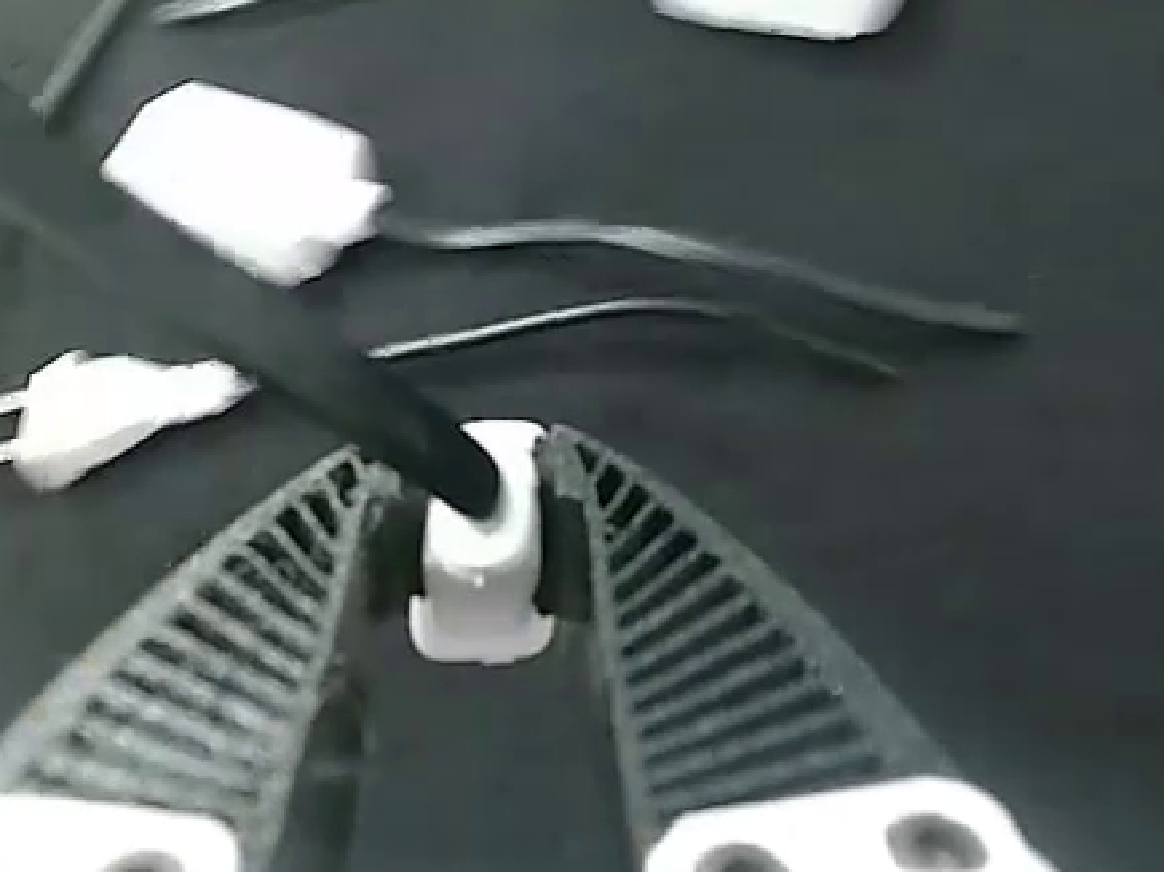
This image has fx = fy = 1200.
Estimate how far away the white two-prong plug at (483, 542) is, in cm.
12.0
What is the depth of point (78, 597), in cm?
22.9
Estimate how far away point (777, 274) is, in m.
0.234
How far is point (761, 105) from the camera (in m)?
0.254
